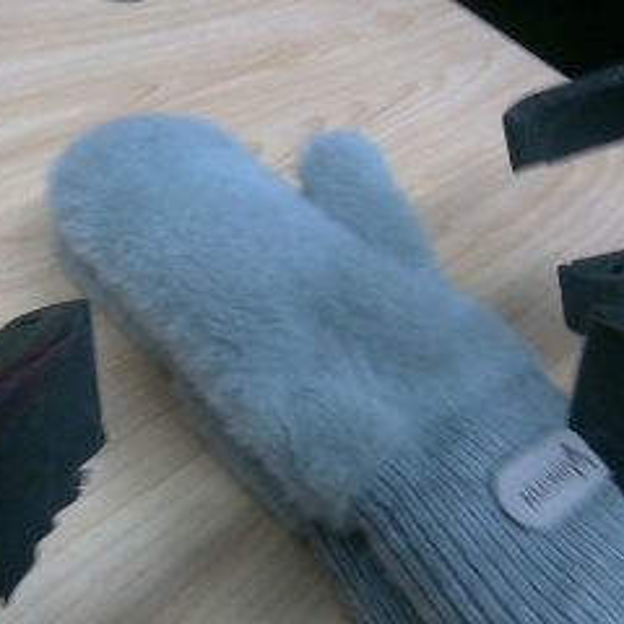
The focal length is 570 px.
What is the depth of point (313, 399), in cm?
14.9
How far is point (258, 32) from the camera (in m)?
0.363
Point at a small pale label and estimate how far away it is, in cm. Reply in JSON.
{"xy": [552, 477], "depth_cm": 14.3}
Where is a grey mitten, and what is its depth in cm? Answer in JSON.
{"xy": [370, 393], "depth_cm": 15.2}
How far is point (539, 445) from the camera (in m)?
0.149
